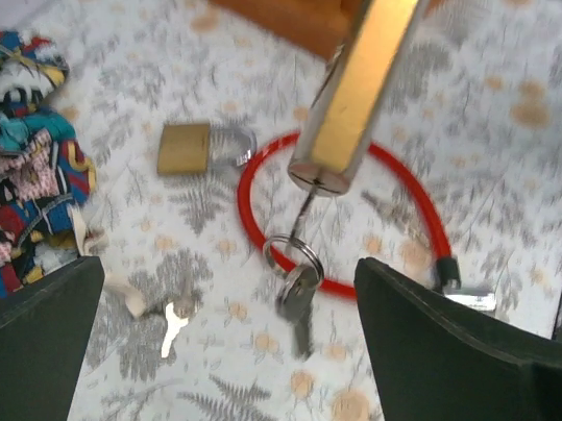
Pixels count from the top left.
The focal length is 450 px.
### Would moving the gripper 8 in in its pointing direction leave it still before the key at pixel (298, 308)?
No.

### distance left right from fingers to the key at pixel (298, 308), in inches? Number only. Count right as positive.
+2.1

